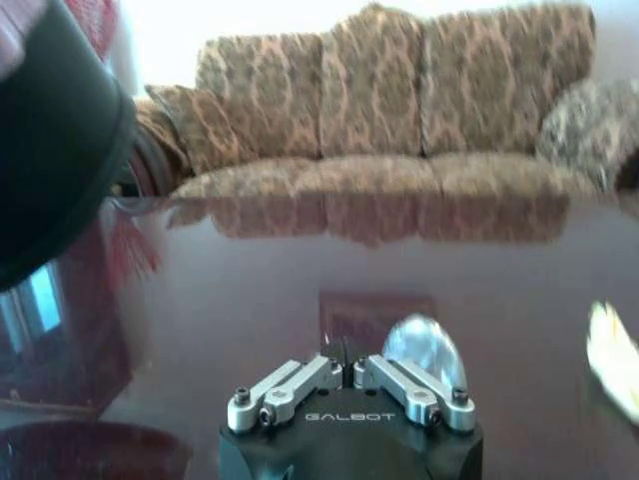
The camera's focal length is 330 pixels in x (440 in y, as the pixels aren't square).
Q1. Check the photo: how much farther is the spot at (30, 372) than the spot at (38, 240)?
A1. 6.4 centimetres

Q2. Verify: the spot at (253, 92) has smaller depth from the camera than the spot at (210, 441).
A2. no

Q3. Depth of the spot at (494, 447) from the viewer?
A3. 22.7 centimetres

Q4. Calculate the distance from the spot at (494, 447) to the spot at (336, 92).
A4. 169.3 centimetres

Q5. How far away from the viewer does the spot at (336, 92) sit?
A5. 175.5 centimetres

Q6. Estimate the distance between the camera and the spot at (220, 387).
A6. 29.7 centimetres

Q7. Now find how far the spot at (220, 387) is from the spot at (38, 240).
A7. 17.6 centimetres

Q8. how far away is the spot at (210, 441) from the spot at (30, 372)
A8. 23.0 centimetres

